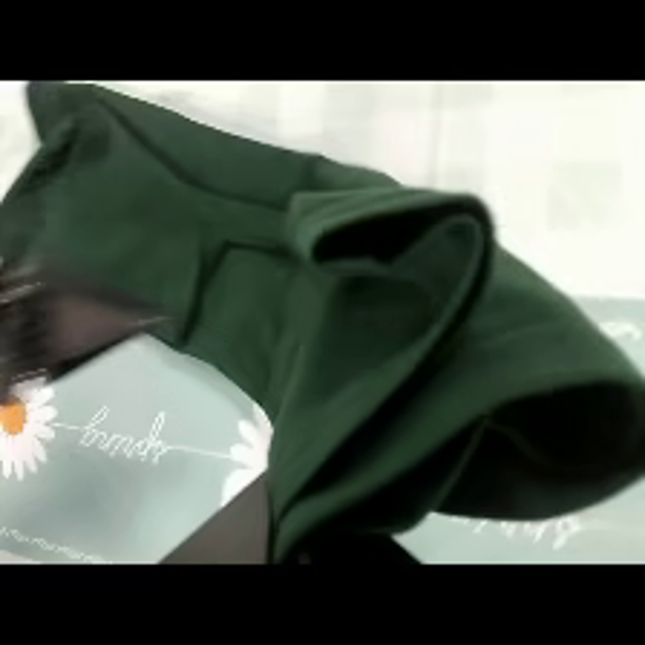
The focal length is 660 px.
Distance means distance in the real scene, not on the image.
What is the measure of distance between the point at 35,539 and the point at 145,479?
0.507ft

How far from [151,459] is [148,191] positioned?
0.222 metres

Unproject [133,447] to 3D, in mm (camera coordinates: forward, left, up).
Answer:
(570, 126, -77)

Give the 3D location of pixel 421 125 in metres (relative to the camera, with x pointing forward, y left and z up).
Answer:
(0.437, -0.094, 0.155)

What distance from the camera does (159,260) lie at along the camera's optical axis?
1.716 feet

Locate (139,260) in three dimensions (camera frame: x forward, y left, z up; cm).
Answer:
(52.8, 11.2, 7.8)

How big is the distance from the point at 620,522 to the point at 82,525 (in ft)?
1.445

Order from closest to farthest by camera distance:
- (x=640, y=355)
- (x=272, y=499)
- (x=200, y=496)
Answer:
(x=272, y=499)
(x=640, y=355)
(x=200, y=496)

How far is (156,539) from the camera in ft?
1.840

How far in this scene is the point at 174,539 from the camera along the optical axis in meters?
0.551

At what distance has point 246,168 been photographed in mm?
489

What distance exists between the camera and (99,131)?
0.554 meters

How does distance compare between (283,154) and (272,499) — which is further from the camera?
(283,154)

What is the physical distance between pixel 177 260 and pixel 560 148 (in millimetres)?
280

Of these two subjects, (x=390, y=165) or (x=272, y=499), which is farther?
(x=390, y=165)

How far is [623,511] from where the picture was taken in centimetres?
38.4

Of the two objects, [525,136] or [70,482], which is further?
[70,482]

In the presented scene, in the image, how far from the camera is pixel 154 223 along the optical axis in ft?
1.728

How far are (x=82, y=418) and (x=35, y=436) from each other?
6.3 cm

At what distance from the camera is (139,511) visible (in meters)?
0.568

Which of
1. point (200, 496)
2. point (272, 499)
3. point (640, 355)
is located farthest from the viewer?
point (200, 496)

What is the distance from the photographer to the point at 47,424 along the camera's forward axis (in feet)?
2.040

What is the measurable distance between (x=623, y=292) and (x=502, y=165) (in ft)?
0.349
